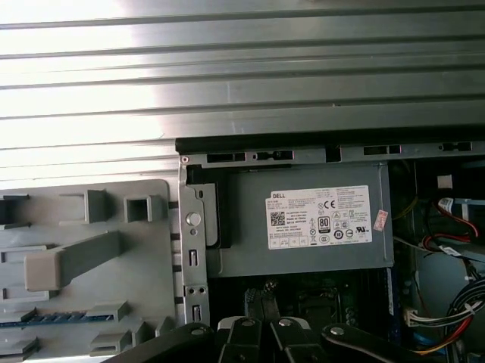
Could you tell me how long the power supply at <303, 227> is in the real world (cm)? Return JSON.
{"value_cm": 12.1}
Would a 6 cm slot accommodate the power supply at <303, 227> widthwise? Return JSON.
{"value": false}
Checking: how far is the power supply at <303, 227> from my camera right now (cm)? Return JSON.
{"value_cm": 22.1}
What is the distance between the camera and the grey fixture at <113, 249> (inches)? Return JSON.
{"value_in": 13.8}
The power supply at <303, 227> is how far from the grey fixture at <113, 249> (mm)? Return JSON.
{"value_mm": 238}
